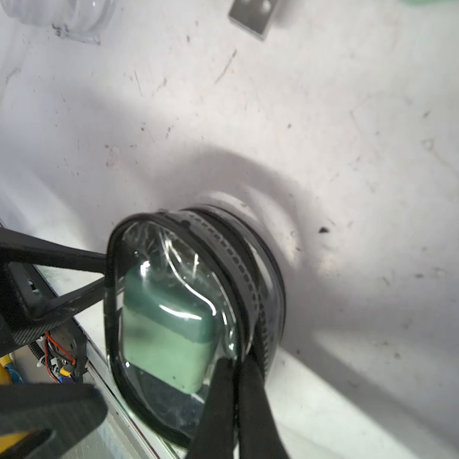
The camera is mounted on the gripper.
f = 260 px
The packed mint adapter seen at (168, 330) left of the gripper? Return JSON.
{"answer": true}
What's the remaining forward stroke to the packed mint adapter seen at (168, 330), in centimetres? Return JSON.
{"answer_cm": 0.9}
